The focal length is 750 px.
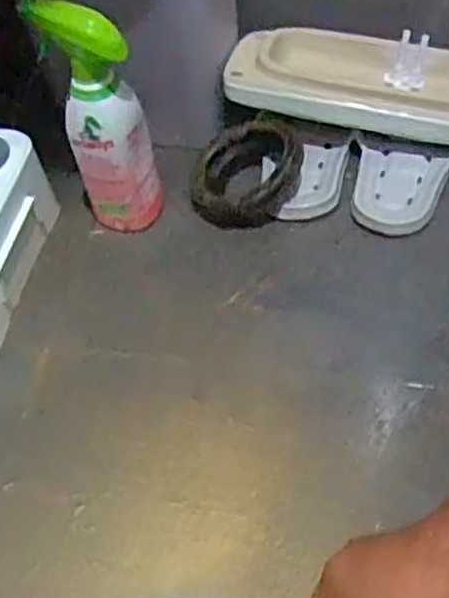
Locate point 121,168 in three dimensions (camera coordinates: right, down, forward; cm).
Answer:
(-9.6, -12.1, 72.2)

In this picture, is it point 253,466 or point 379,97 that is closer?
point 253,466

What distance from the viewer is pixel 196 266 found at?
73.8 cm

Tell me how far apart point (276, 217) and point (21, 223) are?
0.815 feet

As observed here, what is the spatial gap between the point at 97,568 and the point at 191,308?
0.247m

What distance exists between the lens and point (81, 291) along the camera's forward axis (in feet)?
2.423

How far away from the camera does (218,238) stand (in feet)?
2.509

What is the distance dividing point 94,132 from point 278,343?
0.250 metres

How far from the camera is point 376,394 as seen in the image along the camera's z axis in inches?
25.41

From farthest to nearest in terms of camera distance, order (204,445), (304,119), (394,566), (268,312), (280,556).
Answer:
(304,119), (268,312), (204,445), (280,556), (394,566)

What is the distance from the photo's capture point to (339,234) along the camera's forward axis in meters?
0.752

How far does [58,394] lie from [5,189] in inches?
7.76

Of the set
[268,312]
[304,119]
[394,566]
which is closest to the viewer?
[394,566]

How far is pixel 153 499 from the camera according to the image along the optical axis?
1.991 feet

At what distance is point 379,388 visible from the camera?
2.129 feet

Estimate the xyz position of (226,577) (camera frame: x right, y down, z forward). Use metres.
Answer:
(0.002, 0.212, 0.561)

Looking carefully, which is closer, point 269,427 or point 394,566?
point 394,566

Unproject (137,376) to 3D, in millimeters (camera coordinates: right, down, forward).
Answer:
(-77, 69, 670)

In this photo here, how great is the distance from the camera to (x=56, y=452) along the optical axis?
638mm

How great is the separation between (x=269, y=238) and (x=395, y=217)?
0.128 metres

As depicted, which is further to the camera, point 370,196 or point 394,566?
point 370,196

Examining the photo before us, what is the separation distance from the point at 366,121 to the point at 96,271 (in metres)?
0.312

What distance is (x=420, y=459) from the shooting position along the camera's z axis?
0.610 meters
